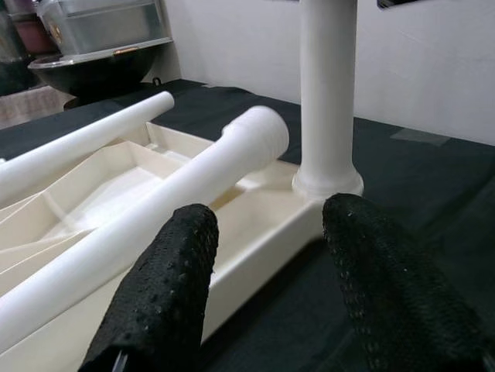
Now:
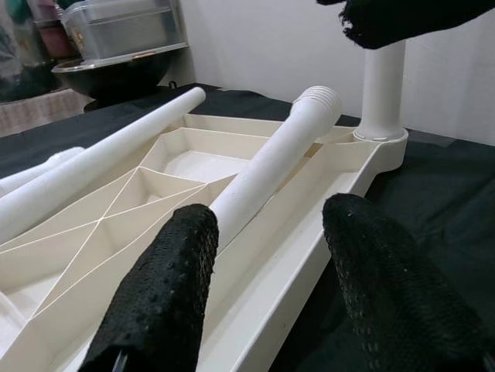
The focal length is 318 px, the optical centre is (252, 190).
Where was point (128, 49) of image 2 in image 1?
[109, 44]
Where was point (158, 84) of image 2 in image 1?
[142, 80]
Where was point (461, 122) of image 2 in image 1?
[455, 119]
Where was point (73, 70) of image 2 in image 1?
[50, 66]
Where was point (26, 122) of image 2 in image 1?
[3, 121]
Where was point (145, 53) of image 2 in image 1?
[127, 48]
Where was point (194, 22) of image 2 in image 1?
[178, 16]
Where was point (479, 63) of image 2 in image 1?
[475, 58]
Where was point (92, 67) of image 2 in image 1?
[71, 62]
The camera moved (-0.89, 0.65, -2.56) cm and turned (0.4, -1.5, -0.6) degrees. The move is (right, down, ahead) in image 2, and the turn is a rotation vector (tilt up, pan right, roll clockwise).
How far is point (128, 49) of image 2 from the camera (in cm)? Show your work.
Same point in image 1: (109, 44)
Lens distortion: small
Corrected for the turn = (109, 44) rotated by (-0.4, 1.5, 0.6) degrees = (121, 47)
Parallax in x = 121 − 128 = -7 px, too small to triangulate
Estimated depth ≈ 81.1 cm
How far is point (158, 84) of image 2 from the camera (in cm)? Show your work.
Same point in image 1: (142, 80)
Lens distortion: small
Corrected for the turn = (142, 80) rotated by (-0.4, 1.5, 0.6) degrees = (153, 82)
Parallax in x = 153 − 158 = -5 px, too small to triangulate
Estimated depth ≈ 92.9 cm
